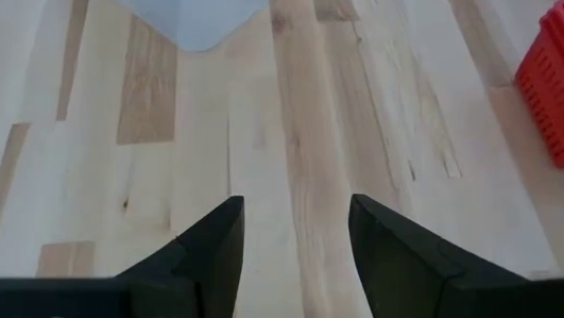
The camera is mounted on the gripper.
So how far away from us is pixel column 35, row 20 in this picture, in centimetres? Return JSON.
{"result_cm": 32.0}
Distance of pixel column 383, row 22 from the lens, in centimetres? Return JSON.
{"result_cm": 33.1}
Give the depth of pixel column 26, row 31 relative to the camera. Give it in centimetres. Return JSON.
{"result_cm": 31.4}
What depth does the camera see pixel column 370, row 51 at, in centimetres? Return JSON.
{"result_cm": 31.6}
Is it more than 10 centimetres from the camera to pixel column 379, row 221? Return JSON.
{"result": false}
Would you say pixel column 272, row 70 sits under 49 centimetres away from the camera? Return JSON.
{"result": true}
